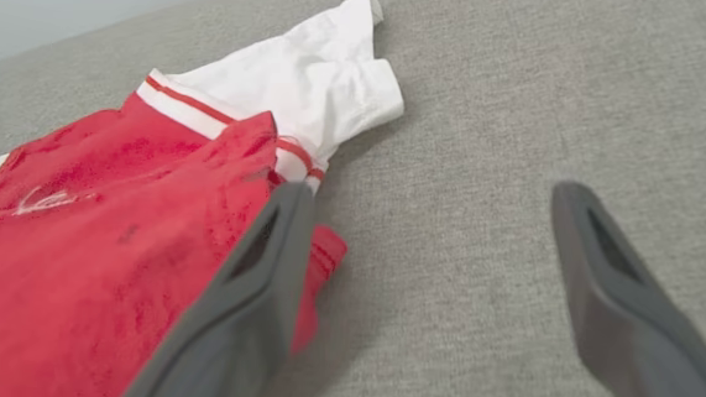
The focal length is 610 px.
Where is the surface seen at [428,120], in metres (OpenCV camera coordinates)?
(0.031, -0.032, 0.243)

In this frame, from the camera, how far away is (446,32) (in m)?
0.283

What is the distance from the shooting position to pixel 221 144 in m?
0.223

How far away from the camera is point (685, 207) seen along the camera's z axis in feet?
0.581

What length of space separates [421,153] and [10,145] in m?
0.257

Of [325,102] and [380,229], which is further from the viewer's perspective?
[325,102]

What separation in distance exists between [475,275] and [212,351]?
0.416 ft

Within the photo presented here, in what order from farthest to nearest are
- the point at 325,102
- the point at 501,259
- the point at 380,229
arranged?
the point at 325,102, the point at 380,229, the point at 501,259

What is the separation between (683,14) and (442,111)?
0.110 metres

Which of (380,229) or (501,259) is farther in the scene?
(380,229)

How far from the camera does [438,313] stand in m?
0.187

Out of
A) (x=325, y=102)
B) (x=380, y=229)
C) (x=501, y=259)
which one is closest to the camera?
(x=501, y=259)

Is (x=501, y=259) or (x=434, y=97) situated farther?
(x=434, y=97)

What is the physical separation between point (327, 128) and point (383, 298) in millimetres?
74

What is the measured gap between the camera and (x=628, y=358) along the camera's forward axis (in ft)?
0.241

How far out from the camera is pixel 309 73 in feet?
0.851

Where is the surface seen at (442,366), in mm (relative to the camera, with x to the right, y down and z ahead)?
(26, 49, 177)

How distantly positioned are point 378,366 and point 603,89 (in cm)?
13.2

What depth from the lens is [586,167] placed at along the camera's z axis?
0.655 feet

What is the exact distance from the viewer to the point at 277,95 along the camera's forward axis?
0.254 meters

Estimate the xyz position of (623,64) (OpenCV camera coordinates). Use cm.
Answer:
(10.7, -5.3, 22.4)

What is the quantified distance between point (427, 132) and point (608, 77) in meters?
0.075

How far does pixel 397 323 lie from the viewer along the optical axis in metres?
0.191
